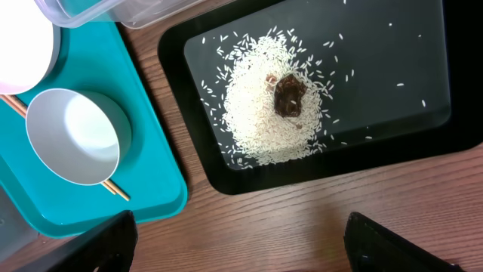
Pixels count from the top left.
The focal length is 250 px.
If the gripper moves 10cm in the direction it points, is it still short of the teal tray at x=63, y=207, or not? Yes
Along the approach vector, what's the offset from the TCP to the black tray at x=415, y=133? That'd be 16.2cm.
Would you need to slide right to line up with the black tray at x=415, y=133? Yes
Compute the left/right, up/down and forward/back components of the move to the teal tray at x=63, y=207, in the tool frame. Move the gripper 28.8cm to the left, 19.9cm down and 23.6cm forward.
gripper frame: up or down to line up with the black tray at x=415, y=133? Move the gripper down.
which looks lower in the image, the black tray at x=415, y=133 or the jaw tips In the image, the jaw tips appear lower than the black tray at x=415, y=133.
